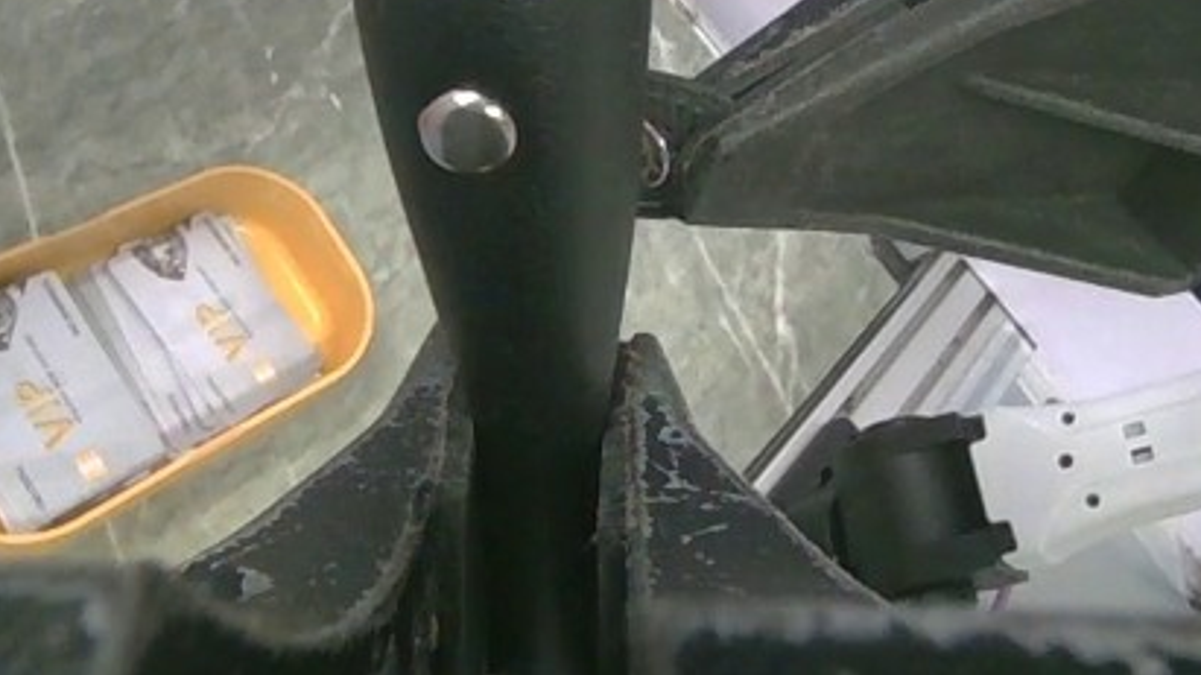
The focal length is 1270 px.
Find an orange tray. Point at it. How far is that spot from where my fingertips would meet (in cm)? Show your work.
Where the fingertips would meet: at (570, 346), depth ~ 14.9 cm
Orange tray: at (293, 241), depth ~ 55.5 cm
Forward = object depth - fingertip depth = 55.5 - 14.9 = 40.6 cm
Right of the fingertips ~ -13.8 cm
Down from the fingertips ~ 0.1 cm
Distance = sqrt(forward**2 + right**2 + down**2) = sqrt(40.6**2 + (-13.8)**2 + 0.1**2) = 42.9 cm
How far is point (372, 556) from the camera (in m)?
0.080
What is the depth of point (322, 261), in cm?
54.9
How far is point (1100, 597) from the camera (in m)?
0.770
